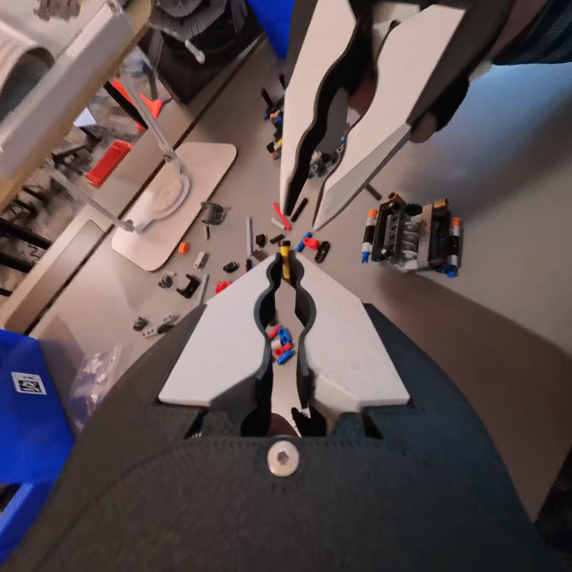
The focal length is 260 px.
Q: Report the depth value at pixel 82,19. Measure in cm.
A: 25.1 cm from the camera.
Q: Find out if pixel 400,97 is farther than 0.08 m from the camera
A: yes
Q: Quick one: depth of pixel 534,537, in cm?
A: 4.4 cm.
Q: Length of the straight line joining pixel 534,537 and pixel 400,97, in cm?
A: The distance is about 14.1 cm.
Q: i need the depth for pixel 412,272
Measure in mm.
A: About 204 mm from the camera.
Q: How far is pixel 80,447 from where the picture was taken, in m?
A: Roughly 0.055 m from the viewpoint.
